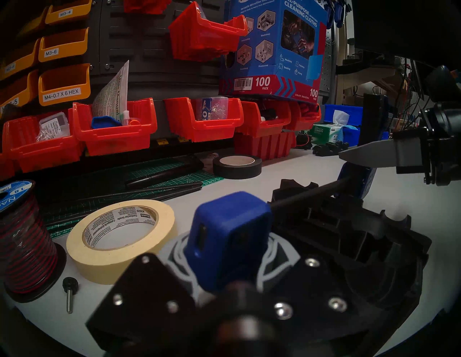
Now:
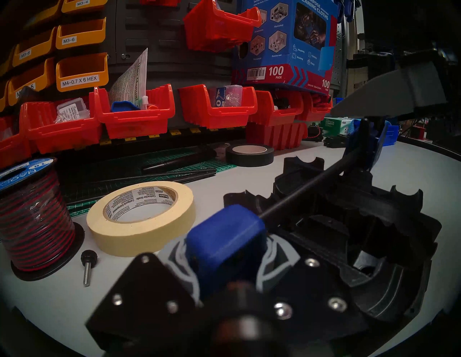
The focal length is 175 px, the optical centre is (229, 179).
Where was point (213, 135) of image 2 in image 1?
[201, 144]
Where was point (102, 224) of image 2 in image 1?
[80, 251]
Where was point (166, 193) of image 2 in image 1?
[147, 213]
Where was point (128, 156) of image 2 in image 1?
[113, 168]
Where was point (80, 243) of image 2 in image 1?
[63, 267]
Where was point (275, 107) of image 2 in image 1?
[262, 118]
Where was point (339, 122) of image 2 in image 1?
[328, 129]
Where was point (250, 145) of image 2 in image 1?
[238, 156]
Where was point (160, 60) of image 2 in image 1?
[144, 70]
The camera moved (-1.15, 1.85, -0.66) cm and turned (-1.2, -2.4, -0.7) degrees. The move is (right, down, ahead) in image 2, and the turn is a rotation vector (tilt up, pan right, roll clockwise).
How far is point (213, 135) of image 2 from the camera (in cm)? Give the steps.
Same point in image 1: (201, 144)
Lens distortion: small
Without the rotation = (201, 144) rotated by (1.2, 2.4, 0.7) degrees = (209, 140)
Shift in y = 140 - 135 = 5 px, too small to triangulate
Estimated depth ≈ 57.7 cm
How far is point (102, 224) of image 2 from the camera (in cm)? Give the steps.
Same point in image 1: (80, 251)
Lens distortion: too large to triangulate
Estimated depth ≈ 14.7 cm
